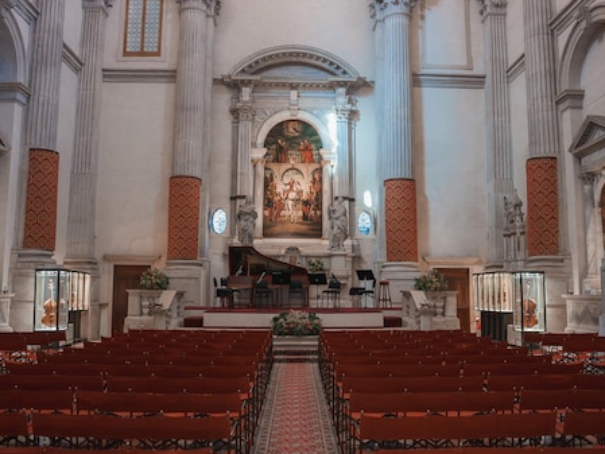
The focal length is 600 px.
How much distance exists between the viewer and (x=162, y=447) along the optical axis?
4.96 m

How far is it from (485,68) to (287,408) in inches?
601

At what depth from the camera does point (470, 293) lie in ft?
61.8

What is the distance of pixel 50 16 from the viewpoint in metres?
15.0

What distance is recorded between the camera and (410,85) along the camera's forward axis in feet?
61.3

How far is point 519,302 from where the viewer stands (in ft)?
44.8

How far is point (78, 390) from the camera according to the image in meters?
4.85

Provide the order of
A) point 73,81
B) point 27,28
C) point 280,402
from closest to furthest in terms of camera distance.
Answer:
1. point 280,402
2. point 27,28
3. point 73,81

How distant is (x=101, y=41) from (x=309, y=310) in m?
10.9

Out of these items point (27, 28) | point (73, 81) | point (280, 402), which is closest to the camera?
point (280, 402)

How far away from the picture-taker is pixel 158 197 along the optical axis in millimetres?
18911

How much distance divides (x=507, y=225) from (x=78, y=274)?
38.1 feet

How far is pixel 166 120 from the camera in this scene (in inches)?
754

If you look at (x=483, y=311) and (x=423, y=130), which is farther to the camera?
(x=423, y=130)

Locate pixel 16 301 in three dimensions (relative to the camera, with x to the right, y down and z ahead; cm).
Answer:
(-651, 169, 1360)

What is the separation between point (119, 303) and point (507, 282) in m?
11.4

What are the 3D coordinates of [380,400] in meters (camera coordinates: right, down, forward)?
(0.59, 1.31, 4.53)

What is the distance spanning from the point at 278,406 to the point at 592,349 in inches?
173

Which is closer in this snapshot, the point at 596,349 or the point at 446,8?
the point at 596,349

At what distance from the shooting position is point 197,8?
1837 centimetres

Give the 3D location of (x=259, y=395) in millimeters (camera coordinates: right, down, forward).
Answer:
(-534, 2080, 7423)

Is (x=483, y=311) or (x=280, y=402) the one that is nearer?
(x=280, y=402)

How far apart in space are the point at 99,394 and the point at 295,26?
1737cm
